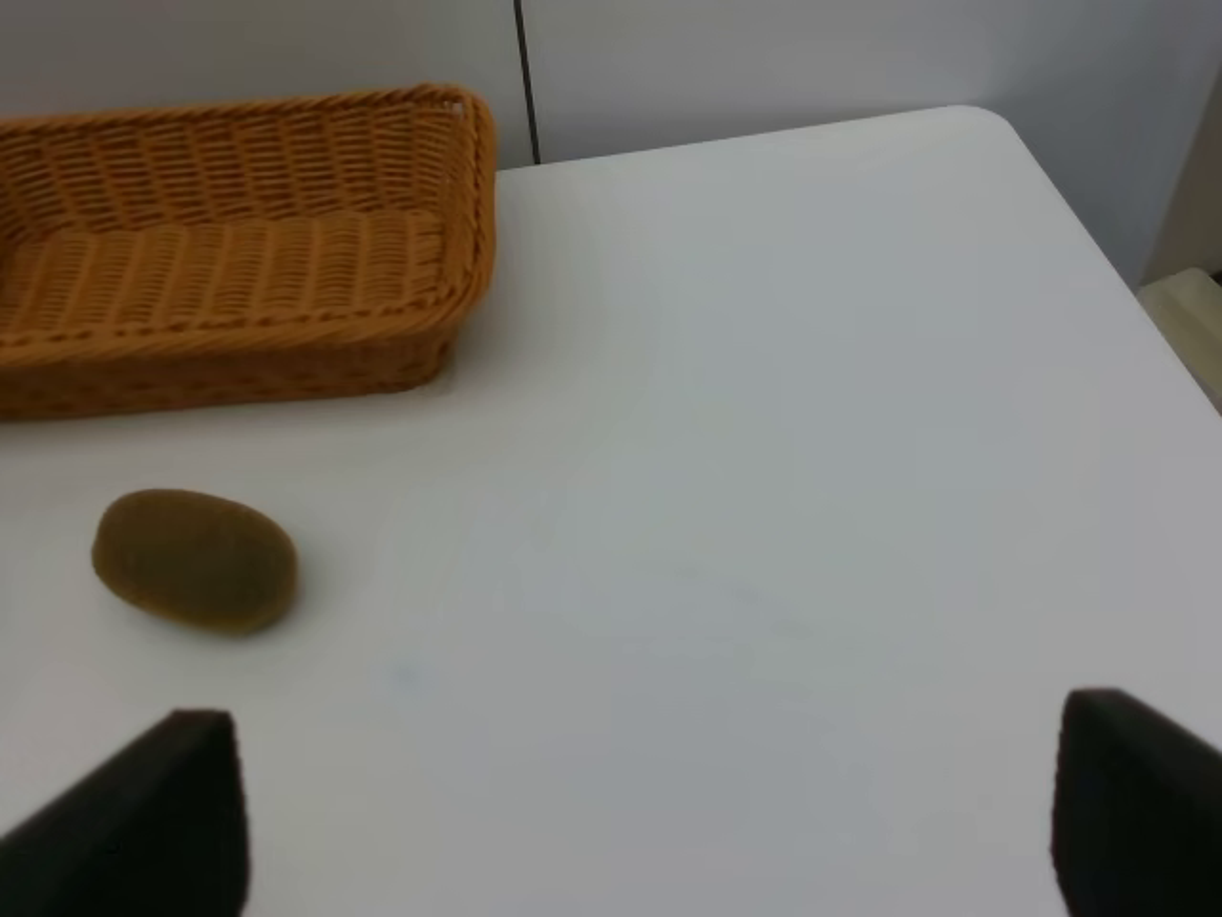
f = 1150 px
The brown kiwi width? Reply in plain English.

Just about 49 millimetres.

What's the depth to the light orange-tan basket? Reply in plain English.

It's 502 millimetres away.

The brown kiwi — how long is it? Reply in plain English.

I'd say 76 millimetres.

